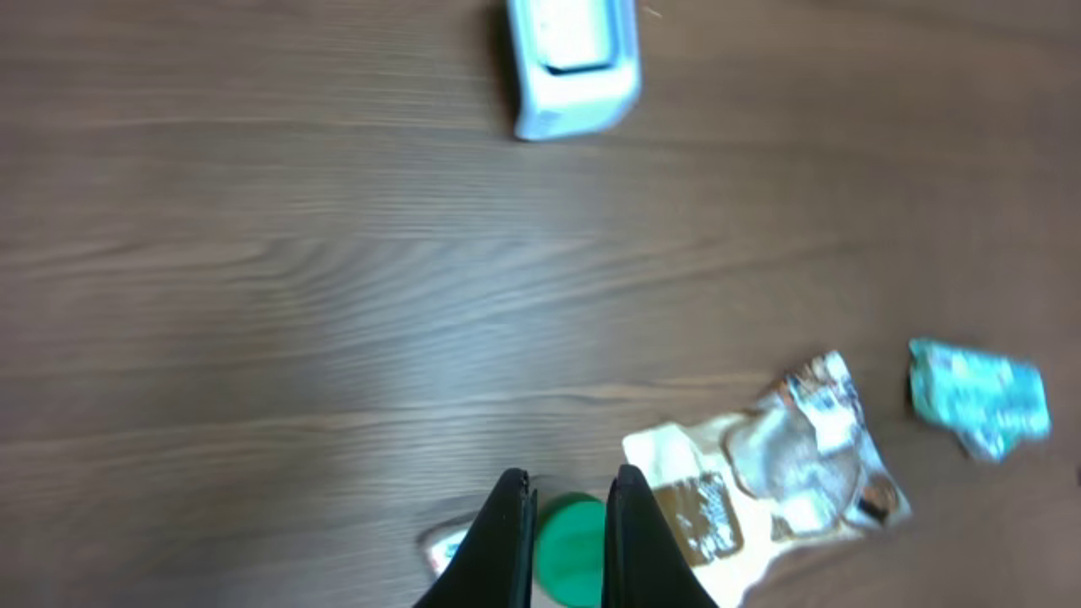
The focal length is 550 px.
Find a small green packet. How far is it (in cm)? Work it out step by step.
Position in the image: (977, 389)
Edge pixels: (966, 449), (987, 353)
Span in pixels = sqrt((987 - 966)^2 + (449 - 353)^2) = 98 px
Physical span ≈ 9.9 cm
Depth = focal length * physical span / span in pixels = 550 * 9.9 / 98 = 55.6 cm
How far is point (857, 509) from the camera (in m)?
0.47
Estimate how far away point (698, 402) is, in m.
0.47
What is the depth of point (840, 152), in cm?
55.6
